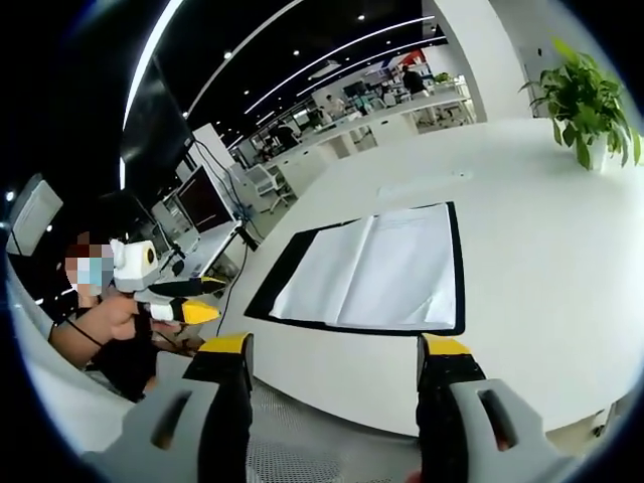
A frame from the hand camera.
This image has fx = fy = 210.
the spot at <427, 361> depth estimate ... 9.8 centimetres
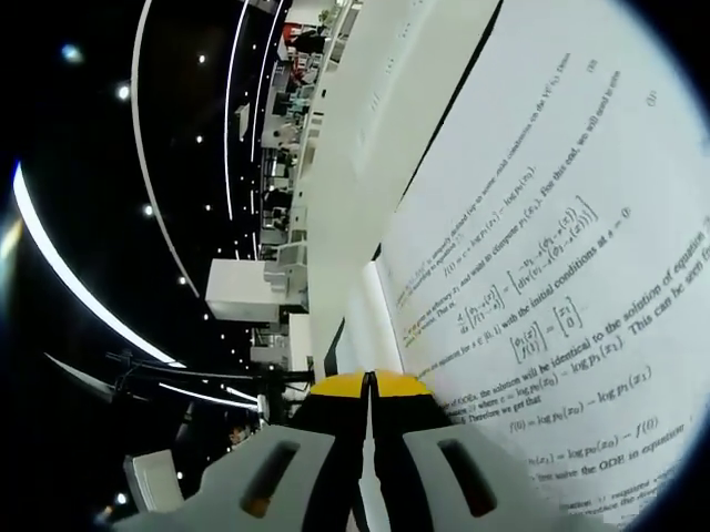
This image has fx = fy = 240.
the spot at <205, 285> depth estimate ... 388.0 centimetres
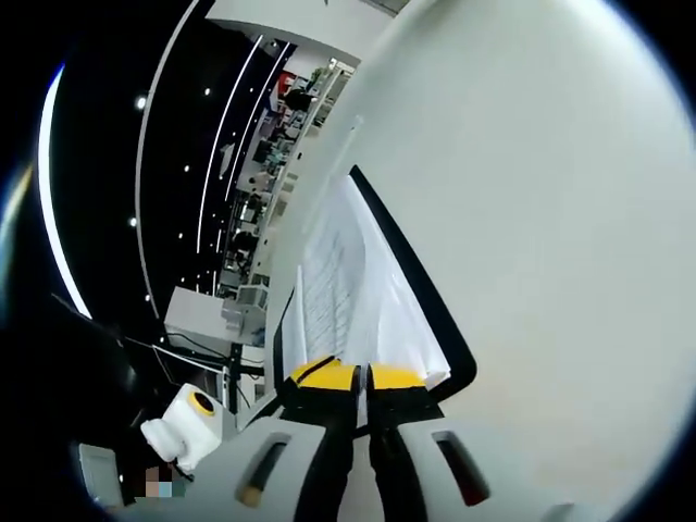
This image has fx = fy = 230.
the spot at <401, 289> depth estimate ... 15.6 centimetres
